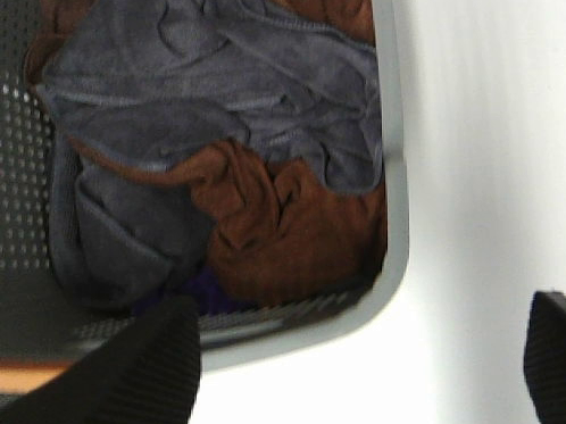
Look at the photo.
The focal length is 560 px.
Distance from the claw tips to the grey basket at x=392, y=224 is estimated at 13 cm.
